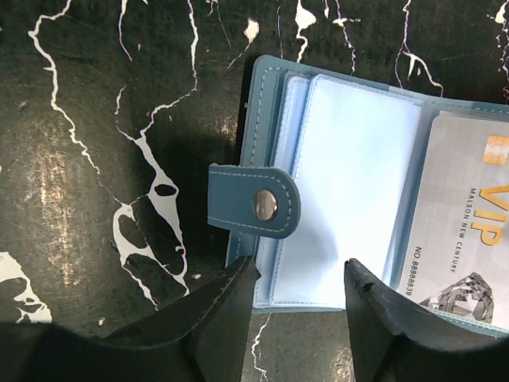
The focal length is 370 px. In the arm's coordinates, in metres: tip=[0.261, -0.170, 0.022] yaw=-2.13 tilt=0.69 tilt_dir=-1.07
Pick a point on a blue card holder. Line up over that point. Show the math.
Blue card holder: pixel (283, 84)
Going straight down, the gripper lands at: (292, 261)
Offset right in the picture: about -0.004 m
Offset up in the picture: about 0.071 m
Picture right, in the arm's axes = (cos(yaw), sin(yaw)) = (cos(-2.13), sin(-2.13)) = (-0.531, -0.848)
Picture up, in the arm's axes = (-sin(yaw), cos(yaw)) = (0.848, -0.531)
Move = offset right * picture right + offset up * picture up = -0.004 * (-0.531, -0.848) + 0.071 * (0.848, -0.531) = (0.062, -0.034) m
New position = tip + move = (0.261, -0.170) + (0.062, -0.034) = (0.323, -0.204) m
Length of the move = sqrt(0.062^2 + (-0.034)^2) = 0.071 m
Lined up before the move (within 0.02 m)? 0.071 >= 0.02, so no
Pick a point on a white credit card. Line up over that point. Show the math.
White credit card: pixel (495, 176)
Going straight down, the gripper lands at: (292, 261)
Offset right in the picture: about 0.076 m
Offset up in the picture: about 0.037 m
Picture right, in the arm's axes = (cos(yaw), sin(yaw)) = (cos(-2.13), sin(-2.13)) = (-0.531, -0.848)
Picture up, in the arm's axes = (-sin(yaw), cos(yaw)) = (0.848, -0.531)
Move = offset right * picture right + offset up * picture up = 0.076 * (-0.531, -0.848) + 0.037 * (0.848, -0.531) = (-0.009, -0.084) m
New position = tip + move = (0.261, -0.170) + (-0.009, -0.084) = (0.252, -0.254) m
Length of the move = sqrt((-0.009)^2 + (-0.084)^2) = 0.084 m
Lined up before the move (within 0.02 m)? 0.084 >= 0.02, so no
